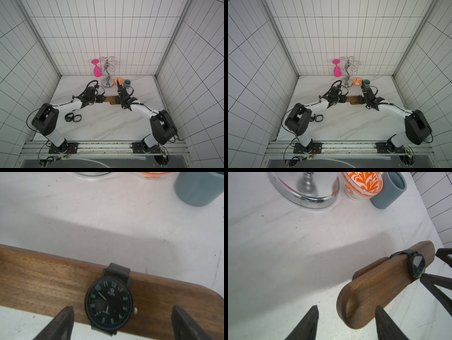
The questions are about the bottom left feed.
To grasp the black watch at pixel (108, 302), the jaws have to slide left.
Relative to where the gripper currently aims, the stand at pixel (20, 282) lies 0.094 m to the left and 0.000 m up.
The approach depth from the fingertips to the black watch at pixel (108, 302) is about 0.015 m.
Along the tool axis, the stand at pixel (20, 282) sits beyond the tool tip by 0.029 m.
